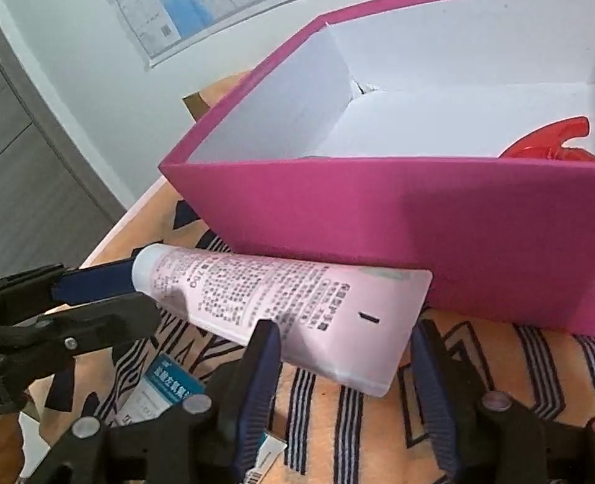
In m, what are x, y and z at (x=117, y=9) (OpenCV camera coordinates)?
(-0.367, -0.444, 0.588)

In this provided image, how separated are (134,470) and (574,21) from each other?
361mm

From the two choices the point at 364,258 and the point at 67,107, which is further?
the point at 67,107

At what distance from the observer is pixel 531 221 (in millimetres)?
109

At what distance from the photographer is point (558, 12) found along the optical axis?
8.14 inches

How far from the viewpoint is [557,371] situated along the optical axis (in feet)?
0.451

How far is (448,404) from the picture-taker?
7.5cm

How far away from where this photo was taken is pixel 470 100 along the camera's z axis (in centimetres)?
30.0

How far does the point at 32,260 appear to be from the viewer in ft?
3.682

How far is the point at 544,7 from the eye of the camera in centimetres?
21.1

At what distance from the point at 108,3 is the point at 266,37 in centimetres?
40.3

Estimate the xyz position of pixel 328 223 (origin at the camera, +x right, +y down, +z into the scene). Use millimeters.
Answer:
(15, -9, 183)

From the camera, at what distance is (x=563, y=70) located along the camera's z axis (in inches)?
9.64

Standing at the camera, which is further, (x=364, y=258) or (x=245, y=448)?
(x=364, y=258)

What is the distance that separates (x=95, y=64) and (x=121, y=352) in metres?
0.808

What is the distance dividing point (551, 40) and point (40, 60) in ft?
4.530

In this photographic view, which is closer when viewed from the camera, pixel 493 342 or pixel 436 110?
pixel 493 342

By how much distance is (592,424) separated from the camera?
0.057 m

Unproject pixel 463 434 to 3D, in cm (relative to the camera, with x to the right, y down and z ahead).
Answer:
(3.3, 4.0, 6.7)

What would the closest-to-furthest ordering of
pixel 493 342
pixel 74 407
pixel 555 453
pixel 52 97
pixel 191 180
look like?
1. pixel 555 453
2. pixel 493 342
3. pixel 191 180
4. pixel 74 407
5. pixel 52 97

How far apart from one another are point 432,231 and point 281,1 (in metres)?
0.411

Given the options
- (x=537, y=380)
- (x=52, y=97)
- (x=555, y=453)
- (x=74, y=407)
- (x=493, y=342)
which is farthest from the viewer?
(x=52, y=97)
